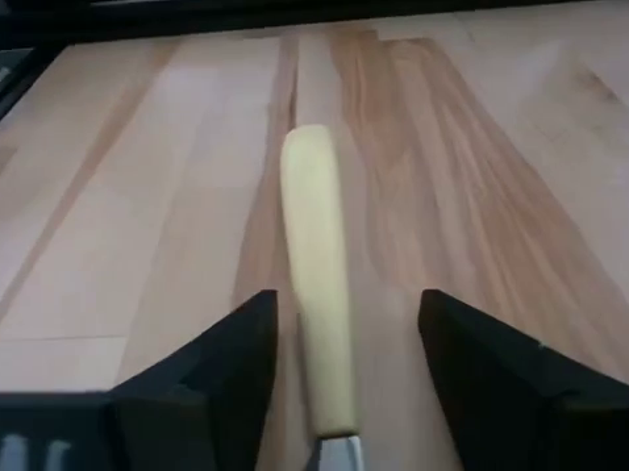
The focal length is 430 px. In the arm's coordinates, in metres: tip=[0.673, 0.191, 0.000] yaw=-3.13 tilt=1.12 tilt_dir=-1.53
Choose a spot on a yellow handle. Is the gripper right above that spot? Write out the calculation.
Yellow handle: at (313, 234)
Going straight down, the gripper lands at: (354, 319)
Offset right in the picture: about -0.010 m
Offset up in the picture: about 0.013 m
Picture right, in the arm's axes = (cos(yaw), sin(yaw)) = (cos(-3.13), sin(-3.13)) = (-1.000, -0.012)
Picture up, in the arm's axes = (-sin(yaw), cos(yaw)) = (0.012, -1.000)
Move = offset right * picture right + offset up * picture up = -0.010 * (-1.000, -0.012) + 0.013 * (0.012, -1.000) = (0.010, -0.013) m
Target = tip + move = (0.673, 0.191) + (0.010, -0.013) = (0.683, 0.178) m
Length of the move = sqrt(0.010^2 + (-0.013)^2) = 0.016 m
Lined up (within 0.02 m)? 0.016 < 0.02, so yes
